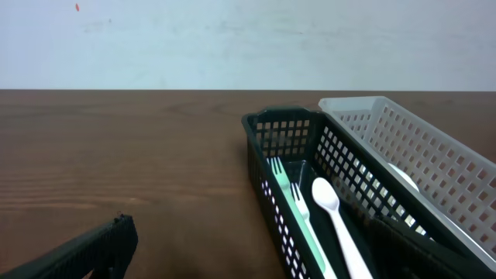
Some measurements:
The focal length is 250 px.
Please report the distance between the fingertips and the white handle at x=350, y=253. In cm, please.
Approximately 22 cm.
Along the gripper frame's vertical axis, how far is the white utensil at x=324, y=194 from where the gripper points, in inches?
You'd move 6 in down.
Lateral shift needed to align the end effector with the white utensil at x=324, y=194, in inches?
For the white utensil at x=324, y=194: 4 in right.
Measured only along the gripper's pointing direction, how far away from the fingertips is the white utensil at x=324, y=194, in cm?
Estimated 20 cm.
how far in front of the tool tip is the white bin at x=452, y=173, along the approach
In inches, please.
Looks like 8 in.
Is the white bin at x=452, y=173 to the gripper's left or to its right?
Should be right.
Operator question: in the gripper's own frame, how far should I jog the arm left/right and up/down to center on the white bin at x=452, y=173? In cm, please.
Shift 27 cm right and 11 cm down.
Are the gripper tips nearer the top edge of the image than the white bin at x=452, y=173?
No.
